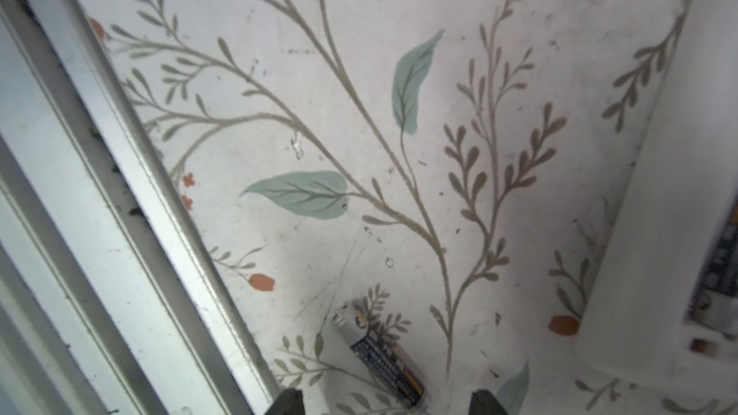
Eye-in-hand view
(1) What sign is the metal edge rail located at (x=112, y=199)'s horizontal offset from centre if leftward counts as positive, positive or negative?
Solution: Positive.
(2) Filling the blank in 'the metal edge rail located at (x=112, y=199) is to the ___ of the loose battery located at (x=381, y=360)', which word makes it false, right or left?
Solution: Right.
